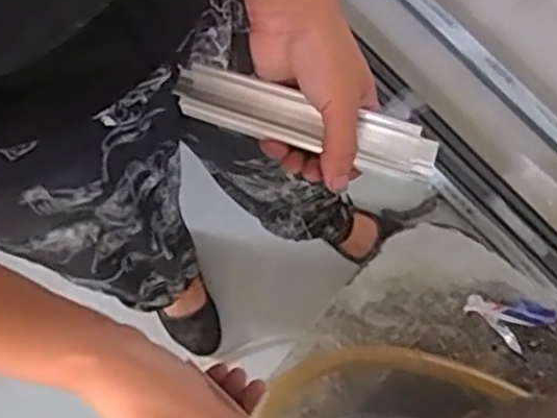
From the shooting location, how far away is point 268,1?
45.1 centimetres

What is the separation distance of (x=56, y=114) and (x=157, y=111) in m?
0.112

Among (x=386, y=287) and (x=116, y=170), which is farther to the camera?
(x=116, y=170)

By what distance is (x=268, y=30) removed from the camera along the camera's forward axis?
1.501 feet

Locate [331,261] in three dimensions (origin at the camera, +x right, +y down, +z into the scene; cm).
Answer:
(9.7, 9.4, 136.5)

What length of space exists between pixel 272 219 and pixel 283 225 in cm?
2.8

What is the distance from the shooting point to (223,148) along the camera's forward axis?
0.776m

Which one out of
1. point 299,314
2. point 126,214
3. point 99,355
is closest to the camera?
point 99,355

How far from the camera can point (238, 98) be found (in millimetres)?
511

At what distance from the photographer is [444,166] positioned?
137.6 cm

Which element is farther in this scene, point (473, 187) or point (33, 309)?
point (473, 187)

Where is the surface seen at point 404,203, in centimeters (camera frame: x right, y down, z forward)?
(23.9, -1.0, 141.3)

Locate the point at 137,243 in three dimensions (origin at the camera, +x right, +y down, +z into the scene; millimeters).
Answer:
(-141, 34, 772)

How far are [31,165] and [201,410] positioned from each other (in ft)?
0.731

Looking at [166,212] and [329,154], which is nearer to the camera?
[329,154]

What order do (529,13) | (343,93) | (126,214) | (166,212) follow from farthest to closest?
(529,13)
(166,212)
(126,214)
(343,93)

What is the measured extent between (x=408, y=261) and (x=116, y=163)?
0.240 m

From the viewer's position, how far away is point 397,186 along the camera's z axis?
4.538 ft

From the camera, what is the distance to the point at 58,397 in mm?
1442

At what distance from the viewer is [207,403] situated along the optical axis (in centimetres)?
41.8

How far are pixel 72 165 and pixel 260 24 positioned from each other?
0.616 ft

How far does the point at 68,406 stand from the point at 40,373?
1.119 meters

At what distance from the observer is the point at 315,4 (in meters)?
0.447
